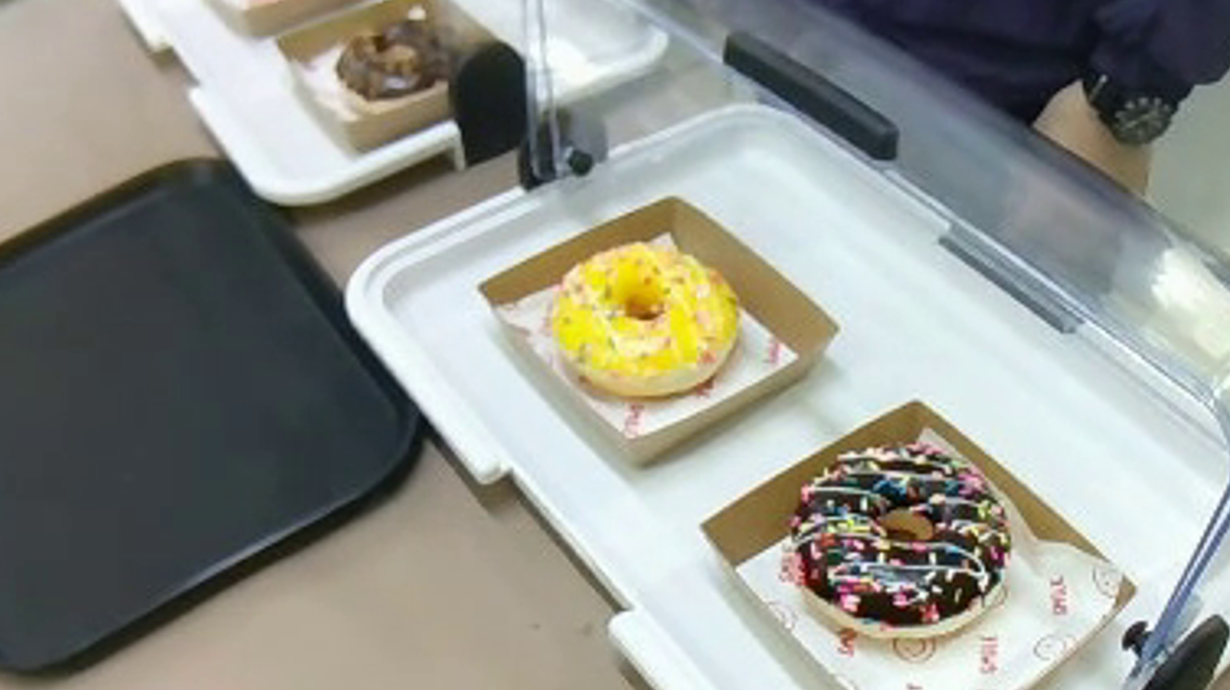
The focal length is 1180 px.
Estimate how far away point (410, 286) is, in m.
0.628
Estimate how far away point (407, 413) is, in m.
0.573
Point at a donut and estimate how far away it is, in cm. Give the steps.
Pixel: (642, 318)
Edges: (551, 320), (737, 320)
Span in pixels = 737 − 551 = 186 px
Physical span ≈ 9.2 cm
Distance from the camera = focal length × physical span ÷ span in pixels = 1180 × 9.2 ÷ 186 = 58.4 cm
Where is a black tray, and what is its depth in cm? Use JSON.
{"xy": [142, 394], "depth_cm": 58.6}
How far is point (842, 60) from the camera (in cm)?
48.2
